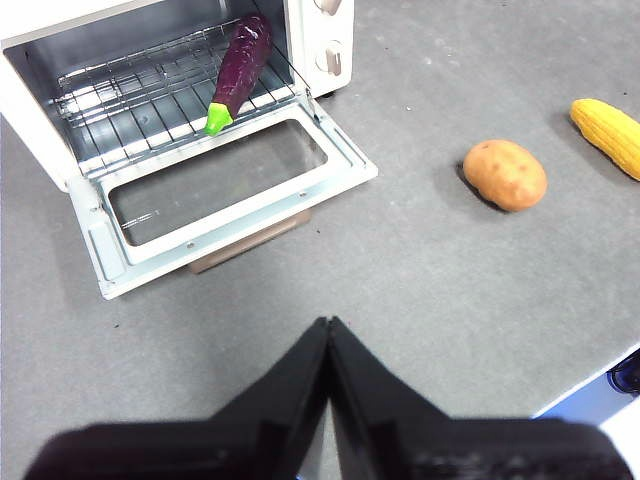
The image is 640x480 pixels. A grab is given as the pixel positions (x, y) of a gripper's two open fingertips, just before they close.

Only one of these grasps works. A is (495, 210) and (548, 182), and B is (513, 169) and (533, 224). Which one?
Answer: A

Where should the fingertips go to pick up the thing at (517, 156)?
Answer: [[489, 210], [553, 182]]

